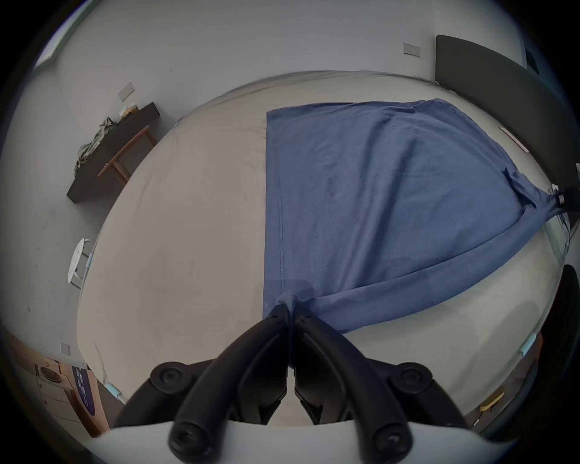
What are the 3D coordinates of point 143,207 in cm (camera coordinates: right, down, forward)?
(-33.0, -5.6, 29.0)

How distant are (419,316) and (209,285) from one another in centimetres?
21.7

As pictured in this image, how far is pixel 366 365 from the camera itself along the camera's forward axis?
0.160 feet

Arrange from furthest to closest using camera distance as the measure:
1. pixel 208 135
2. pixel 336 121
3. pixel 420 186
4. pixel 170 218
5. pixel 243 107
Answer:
1. pixel 243 107
2. pixel 208 135
3. pixel 336 121
4. pixel 170 218
5. pixel 420 186

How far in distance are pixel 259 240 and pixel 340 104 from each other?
15.69 inches

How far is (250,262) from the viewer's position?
0.169 m

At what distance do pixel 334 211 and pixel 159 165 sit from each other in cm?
53.7

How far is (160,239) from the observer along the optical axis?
220mm

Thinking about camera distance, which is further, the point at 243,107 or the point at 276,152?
the point at 243,107

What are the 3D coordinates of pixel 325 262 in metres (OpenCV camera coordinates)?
(0.032, 0.028, 0.154)

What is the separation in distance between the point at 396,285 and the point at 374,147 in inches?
8.12

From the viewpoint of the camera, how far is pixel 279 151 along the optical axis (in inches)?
10.56

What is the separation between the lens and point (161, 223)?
24.1cm

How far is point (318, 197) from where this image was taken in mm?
196

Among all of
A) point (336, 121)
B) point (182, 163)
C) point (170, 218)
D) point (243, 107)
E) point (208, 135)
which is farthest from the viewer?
point (243, 107)

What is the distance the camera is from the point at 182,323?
5.69 inches

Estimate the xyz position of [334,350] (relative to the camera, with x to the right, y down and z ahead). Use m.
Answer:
(0.019, 0.050, 0.061)

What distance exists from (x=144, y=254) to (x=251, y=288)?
20.7cm

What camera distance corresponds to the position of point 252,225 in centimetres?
19.4

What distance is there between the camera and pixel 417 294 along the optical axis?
11.9cm

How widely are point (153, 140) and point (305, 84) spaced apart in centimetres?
99.4

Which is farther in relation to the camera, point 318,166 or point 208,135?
point 208,135

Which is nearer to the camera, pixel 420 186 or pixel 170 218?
pixel 420 186
